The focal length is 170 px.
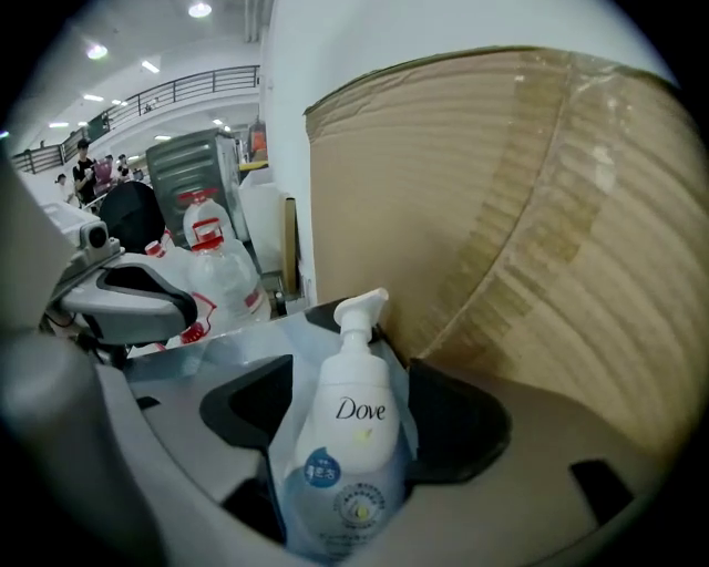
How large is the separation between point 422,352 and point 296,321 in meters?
0.116

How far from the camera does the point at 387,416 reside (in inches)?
2.64

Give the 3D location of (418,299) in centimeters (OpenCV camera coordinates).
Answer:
(4.1, 1.2, 10.1)

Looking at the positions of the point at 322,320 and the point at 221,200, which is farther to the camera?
the point at 221,200

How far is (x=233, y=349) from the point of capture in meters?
0.127

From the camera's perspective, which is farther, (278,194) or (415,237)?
(278,194)

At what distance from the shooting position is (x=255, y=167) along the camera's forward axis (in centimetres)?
143.8

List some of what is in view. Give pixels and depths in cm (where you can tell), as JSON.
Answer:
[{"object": "Dove bottle", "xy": [346, 426], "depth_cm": 6.1}, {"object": "cardboard sheet", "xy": [533, 220]}]

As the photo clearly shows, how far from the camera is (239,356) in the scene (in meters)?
0.123

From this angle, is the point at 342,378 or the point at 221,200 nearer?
the point at 342,378

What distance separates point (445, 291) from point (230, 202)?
1.296 meters

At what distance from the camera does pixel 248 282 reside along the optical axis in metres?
0.592

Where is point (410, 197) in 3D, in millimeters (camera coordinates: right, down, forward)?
(33, -47, 88)

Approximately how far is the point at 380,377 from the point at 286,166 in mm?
798

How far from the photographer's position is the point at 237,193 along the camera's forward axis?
1.009 metres

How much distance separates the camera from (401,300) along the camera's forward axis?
0.117m

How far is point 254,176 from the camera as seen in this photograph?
1.244 m

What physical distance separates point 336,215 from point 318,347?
0.147 metres
